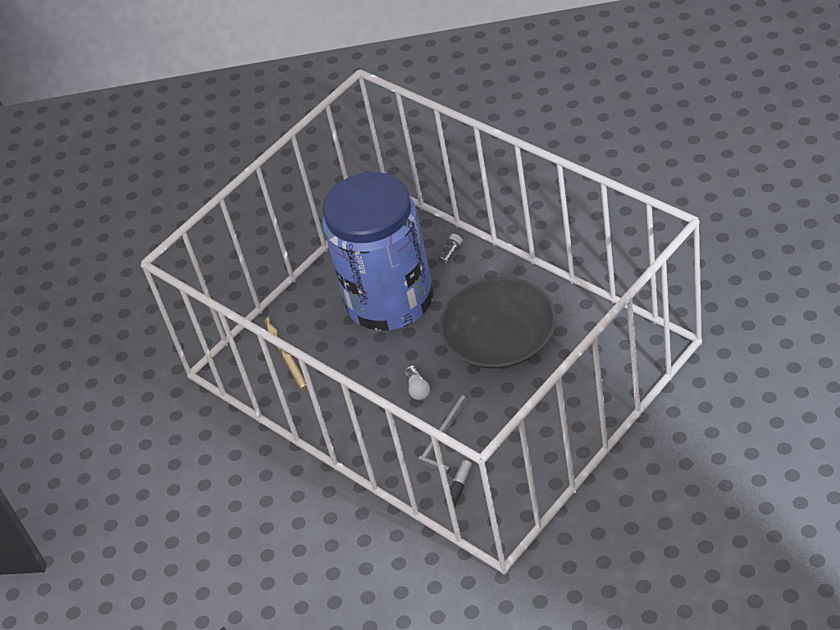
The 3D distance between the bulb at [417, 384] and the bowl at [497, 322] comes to 0.1 m.
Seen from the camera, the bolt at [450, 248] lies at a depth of 1.5 m.
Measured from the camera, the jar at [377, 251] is 1.4 m away.
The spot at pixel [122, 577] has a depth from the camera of 1.3 m.
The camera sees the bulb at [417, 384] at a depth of 1.4 m.
